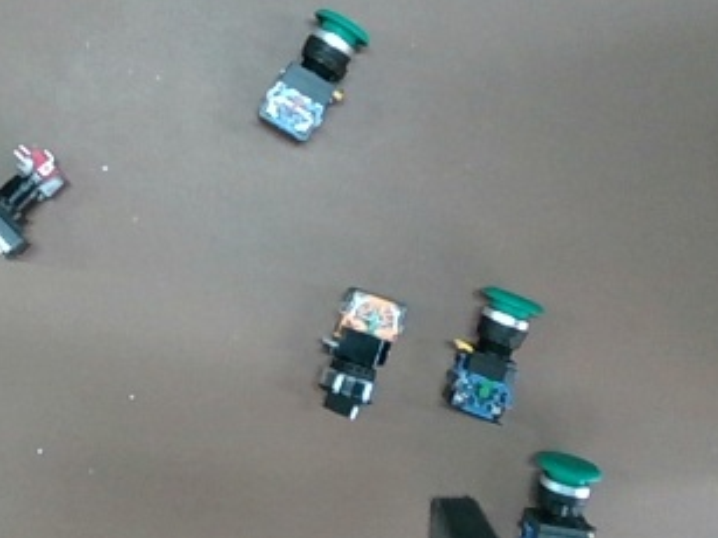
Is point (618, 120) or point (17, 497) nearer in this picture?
point (17, 497)

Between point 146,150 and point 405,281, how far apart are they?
0.605 ft

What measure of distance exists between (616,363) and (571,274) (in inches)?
2.51

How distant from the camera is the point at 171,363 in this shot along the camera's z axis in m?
0.569

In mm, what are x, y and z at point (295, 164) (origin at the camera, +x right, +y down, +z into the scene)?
(-41, -66, 573)

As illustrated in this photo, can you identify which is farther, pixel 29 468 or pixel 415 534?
pixel 415 534

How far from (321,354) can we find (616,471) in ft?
0.669

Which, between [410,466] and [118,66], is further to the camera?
[410,466]

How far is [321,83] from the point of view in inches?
21.65

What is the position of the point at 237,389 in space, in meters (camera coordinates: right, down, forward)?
(-0.078, 0.076, 0.576)

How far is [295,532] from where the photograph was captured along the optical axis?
1.930ft

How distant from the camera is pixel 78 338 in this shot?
55.8 cm

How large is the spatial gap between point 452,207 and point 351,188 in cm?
6.5

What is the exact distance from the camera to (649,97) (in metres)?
0.605

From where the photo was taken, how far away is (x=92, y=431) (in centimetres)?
56.4

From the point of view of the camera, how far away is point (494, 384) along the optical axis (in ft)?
1.893

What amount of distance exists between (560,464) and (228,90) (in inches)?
12.31

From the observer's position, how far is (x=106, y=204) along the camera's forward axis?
21.86 inches

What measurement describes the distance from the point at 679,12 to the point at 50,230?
426mm

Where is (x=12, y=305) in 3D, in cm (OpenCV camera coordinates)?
(-21.8, 2.4, 55.0)

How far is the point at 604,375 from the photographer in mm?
613
